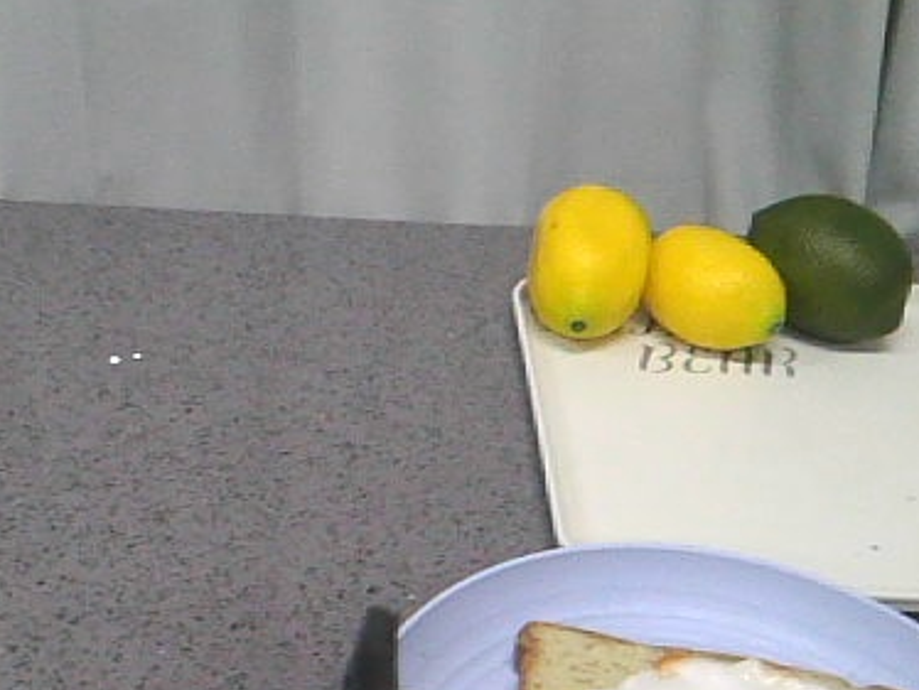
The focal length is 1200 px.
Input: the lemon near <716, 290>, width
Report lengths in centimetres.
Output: 7 cm
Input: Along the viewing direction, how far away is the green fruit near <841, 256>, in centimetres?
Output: 60 cm
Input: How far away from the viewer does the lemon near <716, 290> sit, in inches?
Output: 23 in
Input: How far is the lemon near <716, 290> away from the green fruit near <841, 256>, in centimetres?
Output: 7 cm
